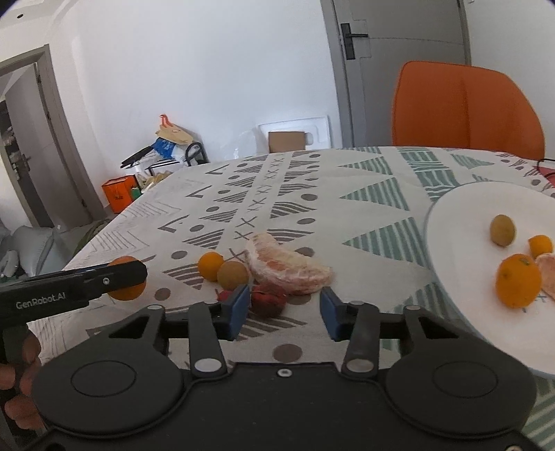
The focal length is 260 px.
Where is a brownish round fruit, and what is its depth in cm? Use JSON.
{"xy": [233, 275], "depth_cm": 19.3}
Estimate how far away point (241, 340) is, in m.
0.17
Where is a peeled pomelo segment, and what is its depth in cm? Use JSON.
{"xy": [286, 269], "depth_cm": 19.0}
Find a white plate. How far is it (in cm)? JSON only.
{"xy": [458, 208], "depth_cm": 18.7}
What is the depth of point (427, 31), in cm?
99.1
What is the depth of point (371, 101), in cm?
135.2
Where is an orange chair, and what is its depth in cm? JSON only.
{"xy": [465, 108], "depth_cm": 51.1}
